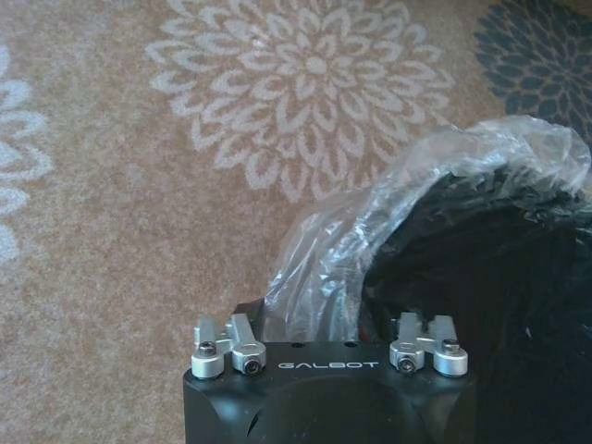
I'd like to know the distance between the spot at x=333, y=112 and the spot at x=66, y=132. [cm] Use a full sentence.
The straight-line distance between the spot at x=333, y=112 and the spot at x=66, y=132 is 33.4 centimetres.

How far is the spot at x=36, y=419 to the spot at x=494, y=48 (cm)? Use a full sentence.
The Euclidean distance from the spot at x=36, y=419 to the spot at x=494, y=48 measures 81.6 centimetres.

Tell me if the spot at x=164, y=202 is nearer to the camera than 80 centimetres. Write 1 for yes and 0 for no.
1

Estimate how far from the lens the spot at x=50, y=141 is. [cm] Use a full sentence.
The range from the camera to the spot at x=50, y=141 is 40.8 centimetres.

